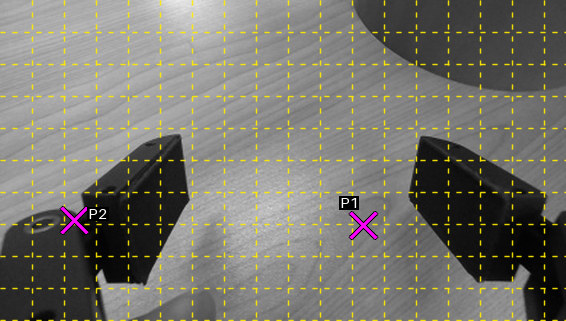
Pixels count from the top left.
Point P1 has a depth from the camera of 121 mm.
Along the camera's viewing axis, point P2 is 64 mm out.
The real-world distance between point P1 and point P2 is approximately 100 mm.
